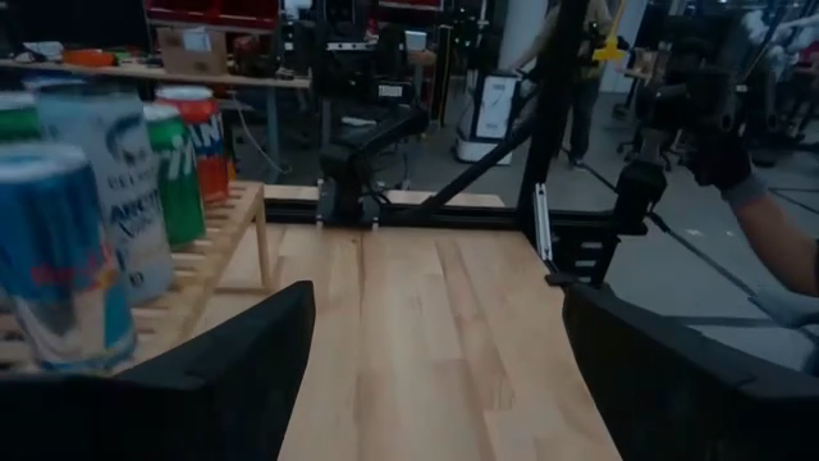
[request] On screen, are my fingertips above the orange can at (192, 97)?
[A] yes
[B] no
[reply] B
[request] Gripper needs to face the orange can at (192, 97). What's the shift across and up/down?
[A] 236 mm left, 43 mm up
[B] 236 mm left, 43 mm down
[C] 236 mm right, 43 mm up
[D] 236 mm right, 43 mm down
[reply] A
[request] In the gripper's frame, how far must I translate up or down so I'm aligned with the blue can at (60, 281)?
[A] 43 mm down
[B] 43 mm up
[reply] A
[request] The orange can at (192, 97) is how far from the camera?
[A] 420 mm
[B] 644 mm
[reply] A
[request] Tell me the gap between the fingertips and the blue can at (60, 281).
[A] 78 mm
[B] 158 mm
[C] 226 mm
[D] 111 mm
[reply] C
